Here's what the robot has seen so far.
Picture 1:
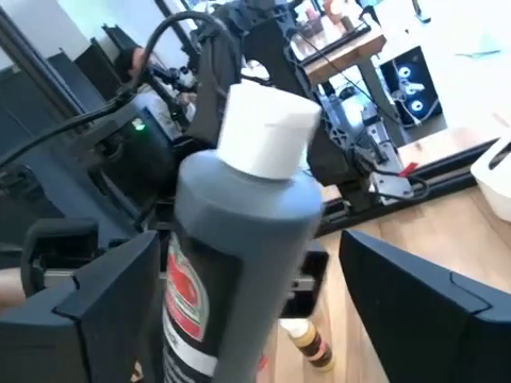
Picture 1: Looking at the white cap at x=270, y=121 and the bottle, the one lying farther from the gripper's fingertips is the white cap.
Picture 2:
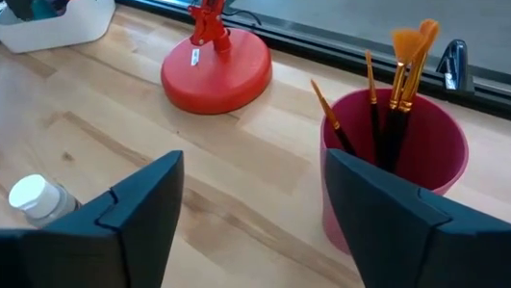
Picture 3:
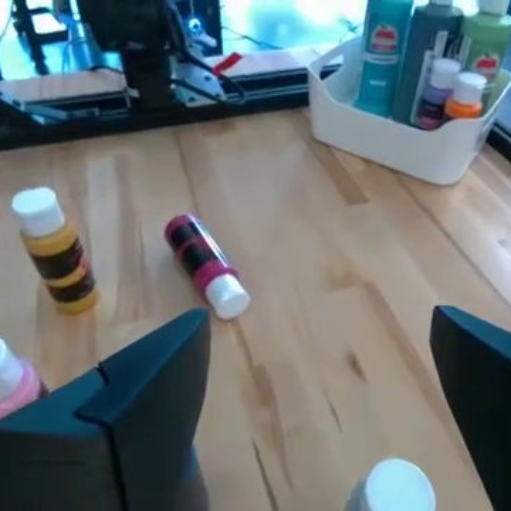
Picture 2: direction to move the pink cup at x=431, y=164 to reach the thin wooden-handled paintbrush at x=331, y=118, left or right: left
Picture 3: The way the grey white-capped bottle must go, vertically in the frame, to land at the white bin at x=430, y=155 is up.
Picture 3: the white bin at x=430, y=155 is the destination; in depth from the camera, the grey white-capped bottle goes farther
